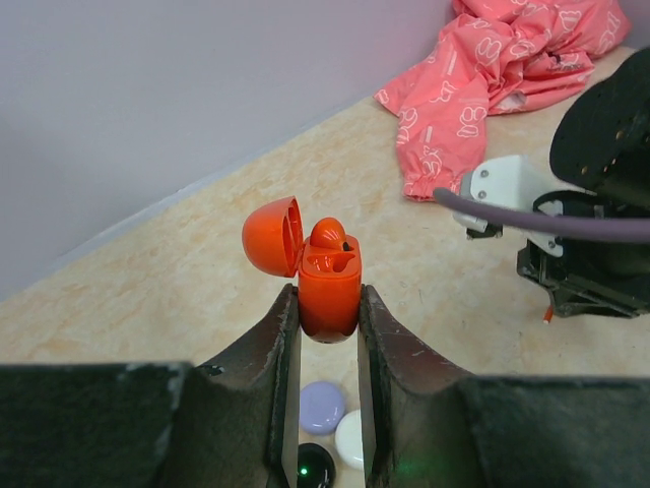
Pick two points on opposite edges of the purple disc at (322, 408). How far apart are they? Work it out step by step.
Actual size ≈ 4.6 cm
Edge pixels: (322, 381), (322, 434)
Apparent size = 434 - 381 = 53 px
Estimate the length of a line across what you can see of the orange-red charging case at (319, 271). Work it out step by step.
Actual size ≈ 4.7 cm
Edge pixels: (268, 204), (357, 320)
Apparent size = √((357 - 268)² + (320 - 204)²) = 146 px
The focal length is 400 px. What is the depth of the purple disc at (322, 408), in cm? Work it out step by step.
Distance from the camera = focal length · actual size / apparent size = 400 · 4.6 / 53 = 34.7 cm
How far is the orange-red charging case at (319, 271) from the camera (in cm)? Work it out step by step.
Distance from the camera = focal length · actual size / apparent size = 400 · 4.7 / 146 = 12.9 cm
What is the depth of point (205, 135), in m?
0.663
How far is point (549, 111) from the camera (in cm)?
60.4
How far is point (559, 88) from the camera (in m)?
0.613
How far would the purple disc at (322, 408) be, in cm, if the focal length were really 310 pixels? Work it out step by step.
Distance from the camera = focal length · actual size / apparent size = 310 · 4.6 / 53 = 26.9 cm
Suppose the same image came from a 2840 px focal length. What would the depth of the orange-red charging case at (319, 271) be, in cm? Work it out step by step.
Distance from the camera = focal length · actual size / apparent size = 2840 · 4.7 / 146 = 91.4 cm
